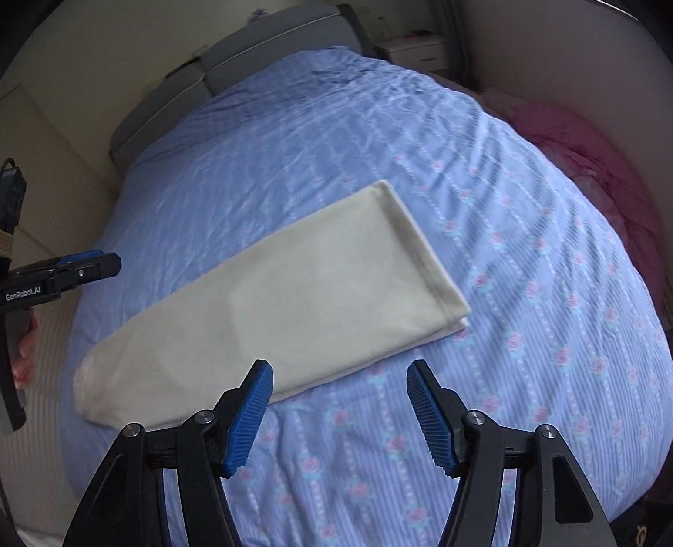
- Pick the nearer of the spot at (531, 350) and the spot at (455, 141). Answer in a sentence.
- I'd say the spot at (531, 350).
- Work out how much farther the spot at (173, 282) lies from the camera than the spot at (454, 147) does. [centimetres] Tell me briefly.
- Around 7.1 cm, I think.
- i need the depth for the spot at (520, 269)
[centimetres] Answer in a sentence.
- I'd estimate 26.4 cm.
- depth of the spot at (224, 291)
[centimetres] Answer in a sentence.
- The spot at (224, 291) sits about 40.4 cm away.
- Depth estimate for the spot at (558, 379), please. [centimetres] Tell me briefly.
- Somewhere near 19.0 cm.
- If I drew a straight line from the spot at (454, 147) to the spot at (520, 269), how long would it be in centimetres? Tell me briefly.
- Just about 26.1 cm.
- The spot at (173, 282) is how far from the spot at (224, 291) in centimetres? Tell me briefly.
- Estimated: 17.1 cm.
